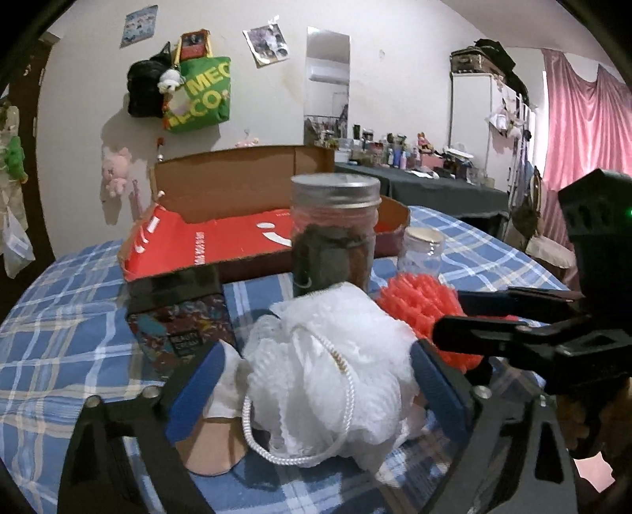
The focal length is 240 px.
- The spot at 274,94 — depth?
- 41.5 inches.
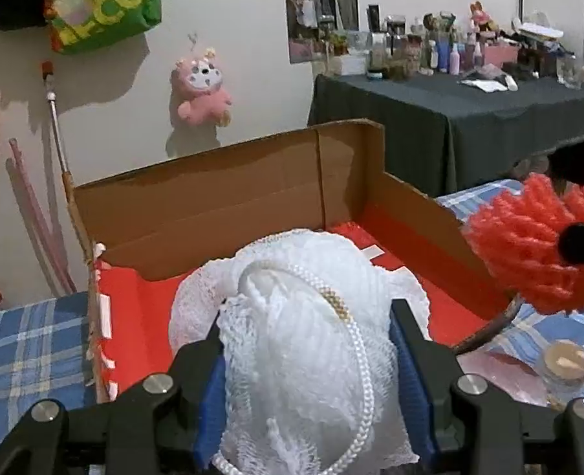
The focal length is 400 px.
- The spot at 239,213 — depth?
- 17.8 inches.
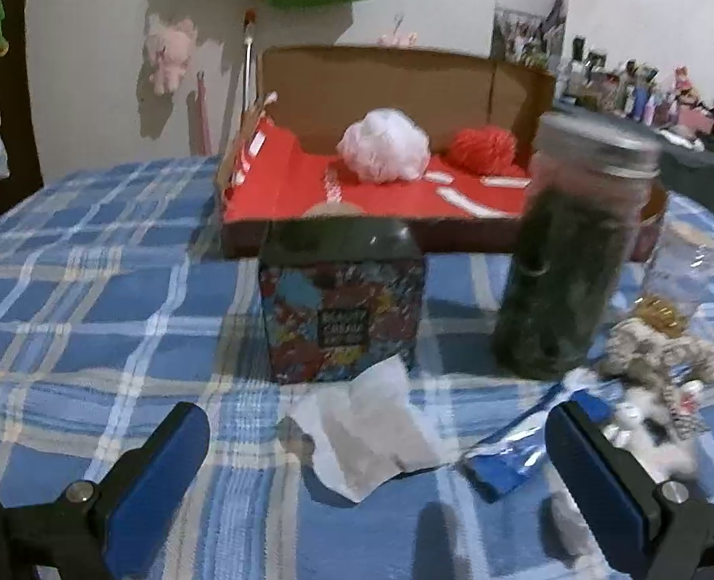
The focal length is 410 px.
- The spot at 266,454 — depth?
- 6.1 inches.
